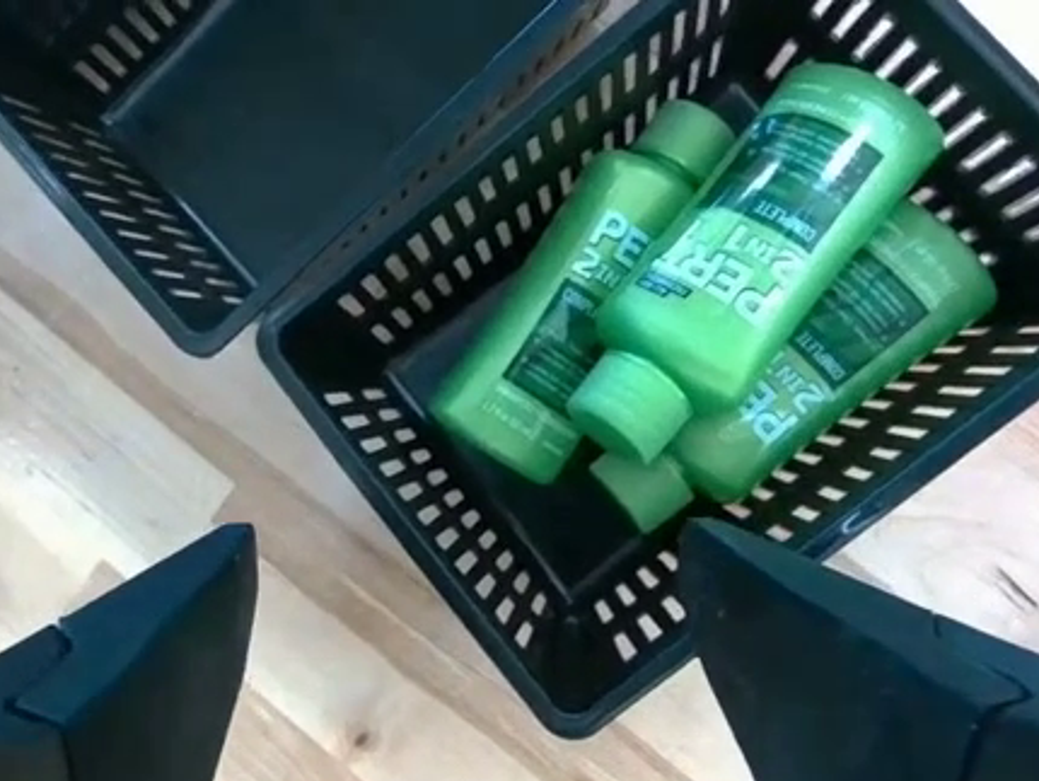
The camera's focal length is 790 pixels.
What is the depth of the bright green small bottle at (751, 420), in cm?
17.6
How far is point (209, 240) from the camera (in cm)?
23.3
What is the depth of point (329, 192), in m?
0.228
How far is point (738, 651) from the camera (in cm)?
9.2
